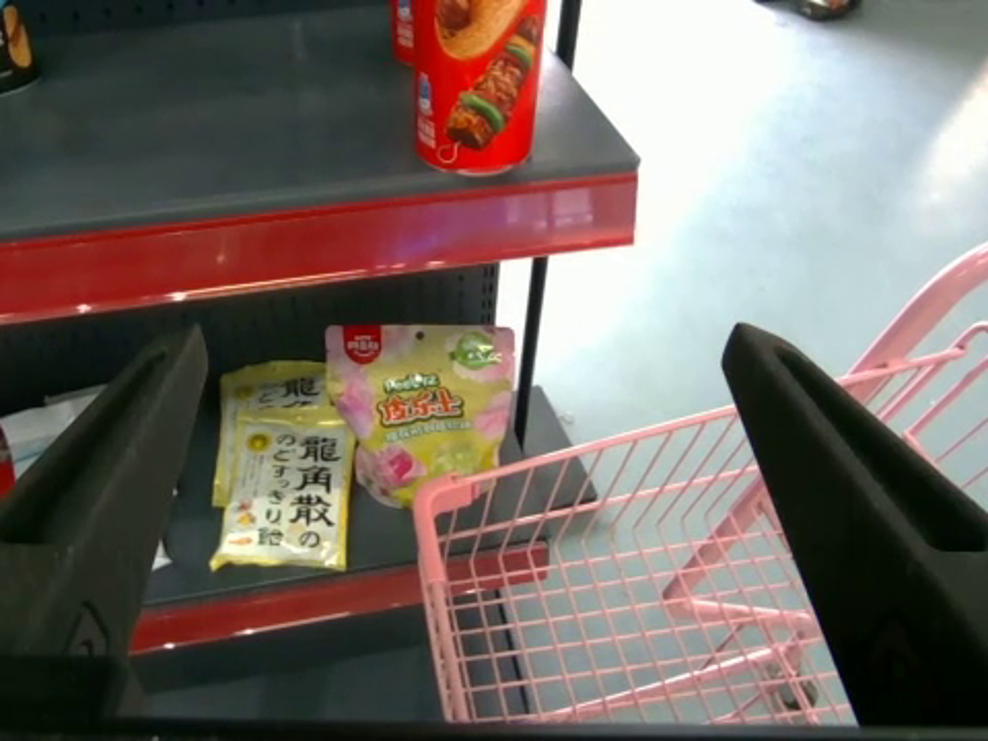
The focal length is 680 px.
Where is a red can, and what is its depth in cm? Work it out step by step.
Position in the image: (472, 83)
Opposite edges: (416, 87), (538, 87)
Span in pixels = 538 - 416 = 122 px
Actual span ≈ 6.1 cm
Depth = focal length × actual span / span in pixels = 680 × 6.1 / 122 = 34.0 cm
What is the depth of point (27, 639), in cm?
7.0
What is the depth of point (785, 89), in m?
2.48
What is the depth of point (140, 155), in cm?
39.5
